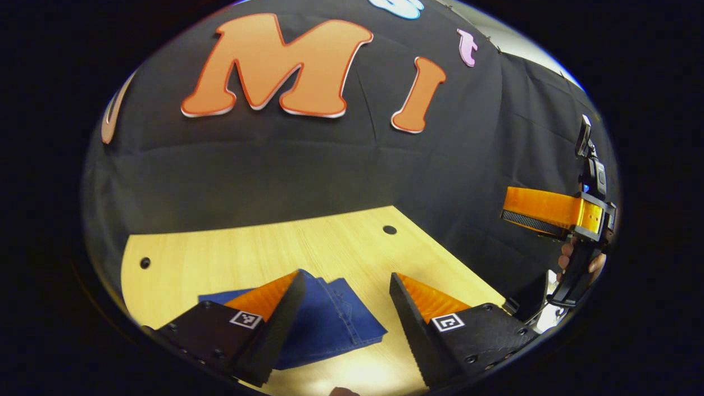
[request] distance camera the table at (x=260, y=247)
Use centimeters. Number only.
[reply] 48.5
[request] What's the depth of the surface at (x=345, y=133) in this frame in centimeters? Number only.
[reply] 42.8
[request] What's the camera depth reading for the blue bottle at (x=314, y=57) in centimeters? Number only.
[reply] Blue bottle not visible.
